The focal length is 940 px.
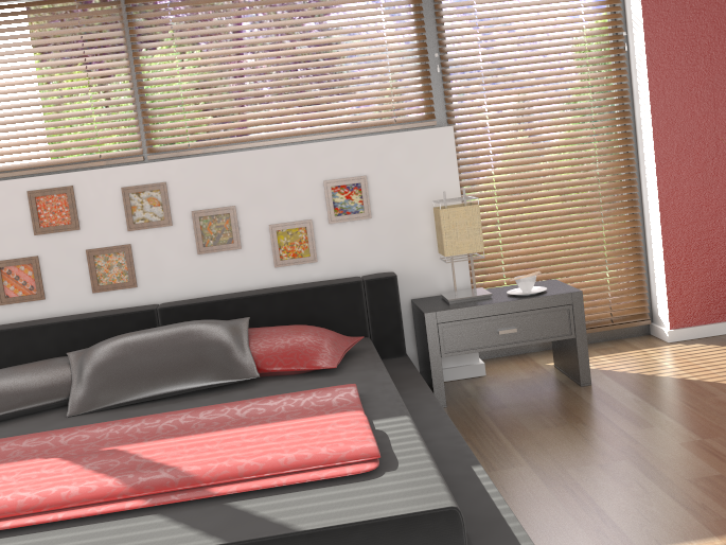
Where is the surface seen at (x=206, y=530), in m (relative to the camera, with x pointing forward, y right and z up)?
(2.23, -0.37, -0.61)

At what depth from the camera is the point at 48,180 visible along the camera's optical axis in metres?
4.23

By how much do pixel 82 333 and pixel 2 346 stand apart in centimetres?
34

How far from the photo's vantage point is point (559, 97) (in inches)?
186

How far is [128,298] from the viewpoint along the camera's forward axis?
4325 millimetres

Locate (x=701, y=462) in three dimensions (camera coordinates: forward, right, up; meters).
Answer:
(3.06, 1.11, -0.62)

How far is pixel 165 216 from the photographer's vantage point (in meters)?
4.29

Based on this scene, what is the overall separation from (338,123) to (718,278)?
205 cm

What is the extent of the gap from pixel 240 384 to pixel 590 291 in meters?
2.05

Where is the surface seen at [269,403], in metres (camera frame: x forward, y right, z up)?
(3.15, -0.31, -0.44)

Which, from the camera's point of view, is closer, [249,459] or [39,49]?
[249,459]

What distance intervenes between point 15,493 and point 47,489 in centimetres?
8

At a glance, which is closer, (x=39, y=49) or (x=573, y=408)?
(x=573, y=408)

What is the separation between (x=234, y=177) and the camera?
14.1 feet

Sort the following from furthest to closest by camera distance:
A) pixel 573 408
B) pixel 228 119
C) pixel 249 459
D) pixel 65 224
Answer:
pixel 228 119 > pixel 65 224 > pixel 573 408 > pixel 249 459

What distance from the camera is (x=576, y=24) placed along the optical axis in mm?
4699

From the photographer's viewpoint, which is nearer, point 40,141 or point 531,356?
point 40,141

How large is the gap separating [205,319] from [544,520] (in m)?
1.93

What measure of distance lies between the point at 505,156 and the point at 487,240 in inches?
17.1

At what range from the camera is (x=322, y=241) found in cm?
438

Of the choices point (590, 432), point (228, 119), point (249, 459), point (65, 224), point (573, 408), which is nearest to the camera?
point (249, 459)

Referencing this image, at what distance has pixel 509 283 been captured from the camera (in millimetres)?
4762

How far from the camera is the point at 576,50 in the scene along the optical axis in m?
4.65
